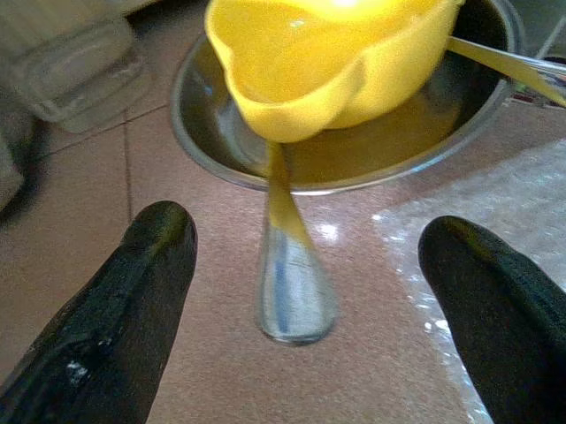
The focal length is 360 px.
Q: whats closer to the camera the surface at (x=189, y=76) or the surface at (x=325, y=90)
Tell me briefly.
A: The surface at (x=325, y=90), I think.
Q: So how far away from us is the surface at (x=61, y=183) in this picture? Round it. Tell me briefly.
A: Estimated at 0.22 metres.
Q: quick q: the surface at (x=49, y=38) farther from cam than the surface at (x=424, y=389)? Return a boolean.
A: true
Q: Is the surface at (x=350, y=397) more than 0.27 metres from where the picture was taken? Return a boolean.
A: false
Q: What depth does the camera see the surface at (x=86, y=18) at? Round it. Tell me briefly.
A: The camera is 0.22 metres from the surface at (x=86, y=18).
